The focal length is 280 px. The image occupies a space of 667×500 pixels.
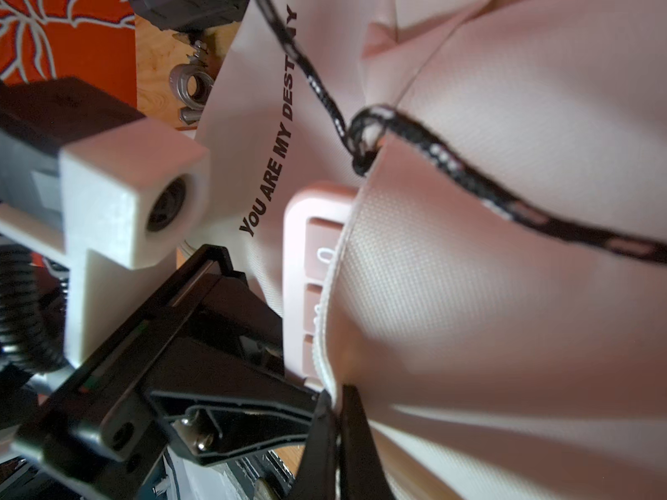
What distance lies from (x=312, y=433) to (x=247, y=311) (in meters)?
0.070

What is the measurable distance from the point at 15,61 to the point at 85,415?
2.295ft

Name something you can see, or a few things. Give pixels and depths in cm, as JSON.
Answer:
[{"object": "pink calculator", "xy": [315, 241], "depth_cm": 8.1}]

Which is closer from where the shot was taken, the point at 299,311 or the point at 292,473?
the point at 299,311

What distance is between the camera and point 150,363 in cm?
10.6

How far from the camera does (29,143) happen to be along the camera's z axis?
61 mm

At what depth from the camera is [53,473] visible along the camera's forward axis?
9.3 cm

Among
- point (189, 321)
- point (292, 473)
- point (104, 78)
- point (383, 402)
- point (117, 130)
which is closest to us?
point (117, 130)

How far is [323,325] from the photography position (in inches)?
3.34

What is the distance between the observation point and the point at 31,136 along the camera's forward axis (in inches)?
2.39

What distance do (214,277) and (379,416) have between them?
9.5cm

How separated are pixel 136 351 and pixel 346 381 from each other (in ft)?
0.267

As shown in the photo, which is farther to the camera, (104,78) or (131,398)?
(104,78)

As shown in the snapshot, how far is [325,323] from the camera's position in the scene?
0.085 metres

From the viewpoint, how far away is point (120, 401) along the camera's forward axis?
0.096 metres

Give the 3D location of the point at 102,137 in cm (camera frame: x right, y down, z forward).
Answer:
(-5.7, -2.6, 6.9)

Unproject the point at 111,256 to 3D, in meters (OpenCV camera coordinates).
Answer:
(-0.061, 0.001, 0.078)

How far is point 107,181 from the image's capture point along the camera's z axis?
0.065 m
